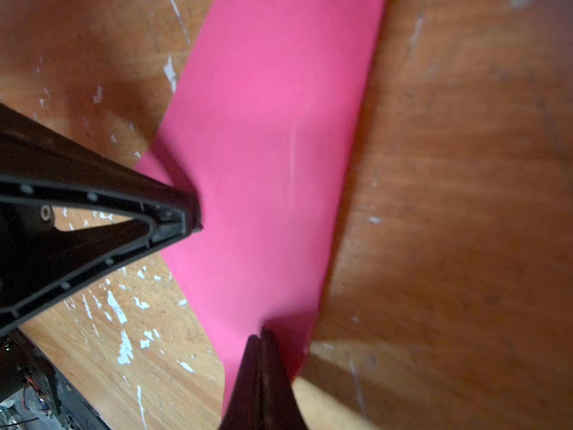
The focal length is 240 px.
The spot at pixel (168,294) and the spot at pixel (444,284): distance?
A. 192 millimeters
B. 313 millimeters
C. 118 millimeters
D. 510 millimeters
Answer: C
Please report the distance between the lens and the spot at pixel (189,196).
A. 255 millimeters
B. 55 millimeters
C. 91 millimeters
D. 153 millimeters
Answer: C
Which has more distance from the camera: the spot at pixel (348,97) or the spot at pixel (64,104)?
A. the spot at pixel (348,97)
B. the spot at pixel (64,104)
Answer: B
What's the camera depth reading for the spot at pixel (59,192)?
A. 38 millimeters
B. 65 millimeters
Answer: B
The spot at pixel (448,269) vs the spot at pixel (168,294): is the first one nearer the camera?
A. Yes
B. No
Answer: A
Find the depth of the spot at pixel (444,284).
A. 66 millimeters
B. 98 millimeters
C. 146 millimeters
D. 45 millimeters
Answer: A
